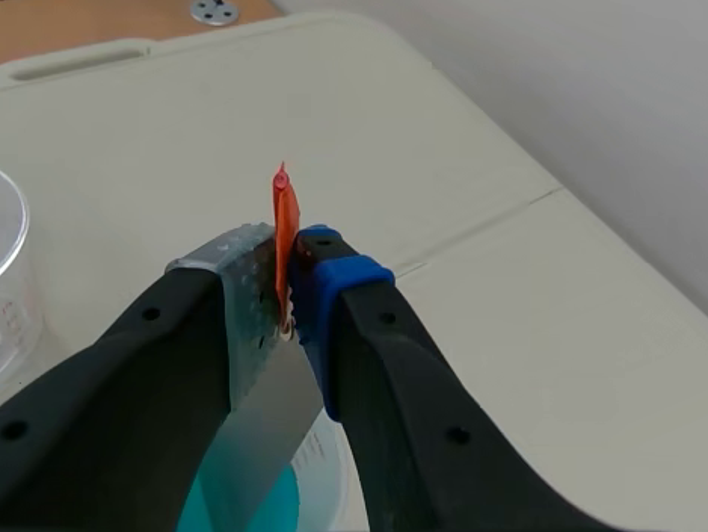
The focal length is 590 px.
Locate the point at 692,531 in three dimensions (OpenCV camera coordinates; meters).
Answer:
(0.177, 0.138, 0.316)

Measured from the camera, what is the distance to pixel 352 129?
44.8cm

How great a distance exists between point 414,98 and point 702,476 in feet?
1.080

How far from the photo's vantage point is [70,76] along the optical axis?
0.418 m

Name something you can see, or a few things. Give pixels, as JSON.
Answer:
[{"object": "metal plate", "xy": [252, 451]}, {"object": "handle", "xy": [281, 215]}]

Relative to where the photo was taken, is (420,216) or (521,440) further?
(420,216)

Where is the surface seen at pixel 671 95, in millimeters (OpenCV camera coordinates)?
(269, -144, 494)

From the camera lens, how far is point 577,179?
60.2 centimetres

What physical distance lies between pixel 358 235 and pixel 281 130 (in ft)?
0.353

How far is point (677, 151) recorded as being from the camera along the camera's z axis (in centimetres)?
51.0

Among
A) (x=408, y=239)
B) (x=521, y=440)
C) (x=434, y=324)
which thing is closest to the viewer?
(x=521, y=440)

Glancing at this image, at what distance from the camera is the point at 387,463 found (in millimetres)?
74

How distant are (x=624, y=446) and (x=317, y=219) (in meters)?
0.226

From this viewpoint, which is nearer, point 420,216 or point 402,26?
point 420,216

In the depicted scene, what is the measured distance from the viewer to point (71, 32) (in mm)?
785

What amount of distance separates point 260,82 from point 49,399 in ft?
1.394

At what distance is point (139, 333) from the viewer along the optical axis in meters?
0.084

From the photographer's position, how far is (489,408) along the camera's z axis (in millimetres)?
334
